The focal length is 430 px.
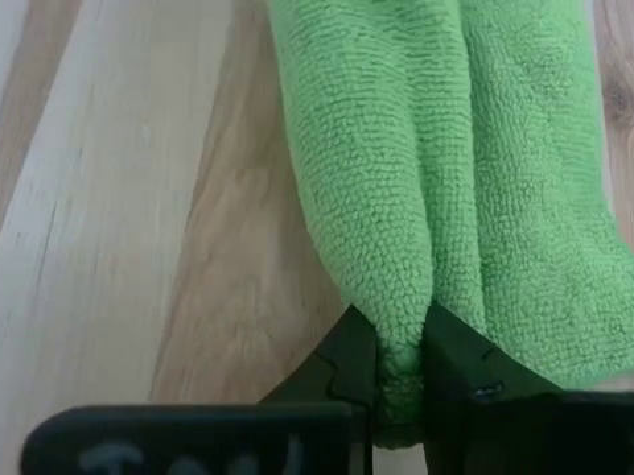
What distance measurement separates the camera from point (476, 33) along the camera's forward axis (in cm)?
12.7

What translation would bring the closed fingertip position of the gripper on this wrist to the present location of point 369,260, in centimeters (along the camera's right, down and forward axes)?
(-0.5, -1.4, -1.3)

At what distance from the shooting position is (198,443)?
0.036m

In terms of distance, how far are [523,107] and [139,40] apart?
0.363 feet

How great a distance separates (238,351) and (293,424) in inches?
2.67

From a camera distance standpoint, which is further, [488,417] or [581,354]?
[581,354]

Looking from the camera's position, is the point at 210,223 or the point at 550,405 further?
the point at 210,223

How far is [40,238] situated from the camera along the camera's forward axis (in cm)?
10.1

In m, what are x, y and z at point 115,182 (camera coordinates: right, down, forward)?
(-0.049, -0.013, 0.107)

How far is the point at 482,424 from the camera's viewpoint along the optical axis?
5.9 centimetres

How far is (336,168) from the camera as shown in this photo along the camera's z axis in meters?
0.101

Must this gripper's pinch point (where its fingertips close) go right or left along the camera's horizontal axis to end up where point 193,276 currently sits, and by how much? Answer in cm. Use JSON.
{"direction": "left", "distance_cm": 4.6}

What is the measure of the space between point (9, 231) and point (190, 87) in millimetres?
55

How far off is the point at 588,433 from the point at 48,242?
0.108m

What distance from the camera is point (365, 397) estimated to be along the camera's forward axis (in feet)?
0.198

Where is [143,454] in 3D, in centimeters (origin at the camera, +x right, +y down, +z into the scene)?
(-1.5, 1.8, 3.7)

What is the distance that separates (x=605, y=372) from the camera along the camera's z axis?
109mm

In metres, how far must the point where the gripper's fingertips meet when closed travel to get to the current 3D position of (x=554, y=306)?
0.048

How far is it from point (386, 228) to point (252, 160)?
0.041 m

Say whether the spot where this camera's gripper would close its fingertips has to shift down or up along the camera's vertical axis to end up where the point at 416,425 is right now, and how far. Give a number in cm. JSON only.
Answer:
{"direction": "down", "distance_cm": 2.0}

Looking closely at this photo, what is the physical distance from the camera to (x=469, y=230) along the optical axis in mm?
105

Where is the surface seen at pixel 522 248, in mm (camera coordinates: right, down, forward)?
(57, 3, 116)

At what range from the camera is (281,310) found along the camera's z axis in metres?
0.105

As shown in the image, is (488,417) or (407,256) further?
(407,256)

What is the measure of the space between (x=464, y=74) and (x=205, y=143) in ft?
0.224

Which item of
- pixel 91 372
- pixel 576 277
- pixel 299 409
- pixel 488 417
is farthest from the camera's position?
pixel 576 277

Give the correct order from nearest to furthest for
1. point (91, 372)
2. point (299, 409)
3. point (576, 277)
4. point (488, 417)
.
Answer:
point (299, 409)
point (488, 417)
point (91, 372)
point (576, 277)
